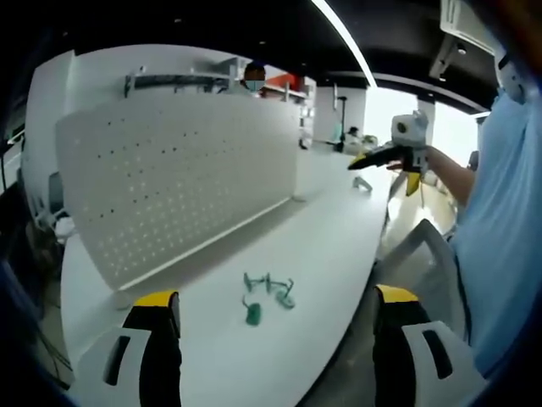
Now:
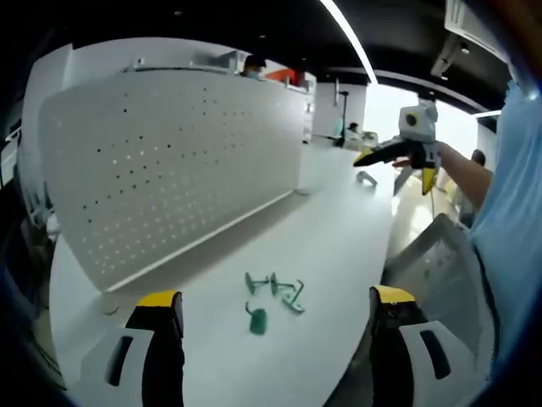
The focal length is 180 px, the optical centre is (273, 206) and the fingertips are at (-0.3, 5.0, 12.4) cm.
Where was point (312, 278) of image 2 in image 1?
[305, 277]
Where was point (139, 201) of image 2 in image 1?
[149, 209]
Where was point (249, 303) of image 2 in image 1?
[246, 298]
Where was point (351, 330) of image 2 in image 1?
[337, 322]
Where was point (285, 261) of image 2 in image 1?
[280, 262]
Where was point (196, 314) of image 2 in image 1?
[200, 309]
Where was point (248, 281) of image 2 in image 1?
[246, 280]
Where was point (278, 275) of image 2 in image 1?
[272, 275]
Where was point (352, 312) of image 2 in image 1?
[337, 307]
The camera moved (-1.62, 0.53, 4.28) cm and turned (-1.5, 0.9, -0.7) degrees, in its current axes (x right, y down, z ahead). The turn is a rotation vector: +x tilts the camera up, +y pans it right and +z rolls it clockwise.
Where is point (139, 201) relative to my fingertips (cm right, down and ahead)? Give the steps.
In image 1: (149, 209)
Lens distortion: too large to triangulate
Depth by eye ≈ 24.9 cm
Right of the camera ≈ -23.2 cm
Down from the camera ≈ -1.0 cm
From the fingertips = (right, down, depth) − fingertips = (-23.2, -1.0, 24.9) − (-0.3, 5.0, 12.4) = (-22.9, -6.0, 12.5) cm
Between the fingers? no
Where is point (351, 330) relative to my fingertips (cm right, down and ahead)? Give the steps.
In image 1: (337, 322)
Lens distortion: too large to triangulate
Depth by eye ≈ 21.4 cm
Right of the camera ≈ 12.3 cm
Down from the camera ≈ 19.3 cm
From the fingertips = (right, down, depth) − fingertips = (12.3, 19.3, 21.4) − (-0.3, 5.0, 12.4) = (12.6, 14.3, 9.0) cm
Between the fingers? no
